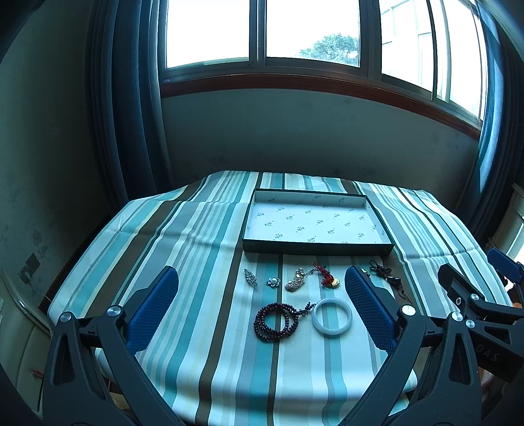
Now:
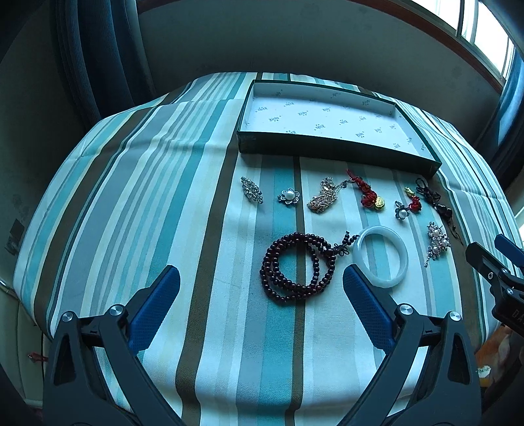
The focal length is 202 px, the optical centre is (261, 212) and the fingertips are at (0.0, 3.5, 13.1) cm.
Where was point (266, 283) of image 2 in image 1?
[256, 330]
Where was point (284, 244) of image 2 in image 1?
[268, 309]
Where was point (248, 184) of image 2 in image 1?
[248, 274]
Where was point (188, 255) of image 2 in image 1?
[211, 316]
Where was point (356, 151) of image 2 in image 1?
[323, 248]
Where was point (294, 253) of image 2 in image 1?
[274, 314]
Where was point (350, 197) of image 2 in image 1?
[314, 280]
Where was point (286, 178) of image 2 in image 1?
[272, 270]
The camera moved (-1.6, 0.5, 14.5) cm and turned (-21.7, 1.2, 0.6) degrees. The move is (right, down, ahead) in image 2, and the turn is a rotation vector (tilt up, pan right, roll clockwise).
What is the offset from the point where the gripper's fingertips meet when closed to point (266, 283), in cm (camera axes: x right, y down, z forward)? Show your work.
Match in image 1: (256, 330)
Lens distortion: too large to triangulate
Depth by eye ≈ 16.7 cm
Right of the camera ≈ 0.4 cm
Down from the camera ≈ 6.1 cm
From the fingertips = (right, down, depth) − fingertips = (0.4, 6.1, 16.7) − (0.0, 3.5, 13.1) = (0.4, 2.6, 3.6) cm
Between the fingers? no
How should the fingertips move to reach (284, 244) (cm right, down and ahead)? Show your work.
Match in image 1: (268, 309)
Lens distortion: small
With the camera's turn undone = (268, 309) rotated by (21.7, -1.2, -0.6) degrees = (264, 226)
Disparity in x = 264 − 284 = -20 px
Pixels from centre = 264 − 261 = 3 px
Depth = (focal length × move right − pixels from centre × move ahead) ÷ disparity = (202 × (-1.6) − 3 × 14.5) ÷ (-20) = (-323.2 − 43.5) ÷ (-20) = -366.7 ÷ (-20) = 18.3 cm
Right of the camera = (x − centre x) × depth ÷ focal length = (284 − 261) × 18.3 ÷ 202 = 2.1 cm
Down from the camera = (y − centre y) × depth ÷ focal length = (244 − 212) × 18.3 ÷ 202 = 2.9 cm
From the fingertips = (right, down, depth) − fingertips = (2.1, 2.9, 18.3) − (0.0, 3.5, 13.1) = (2.1, -0.6, 5.2) cm
Between the fingers? no
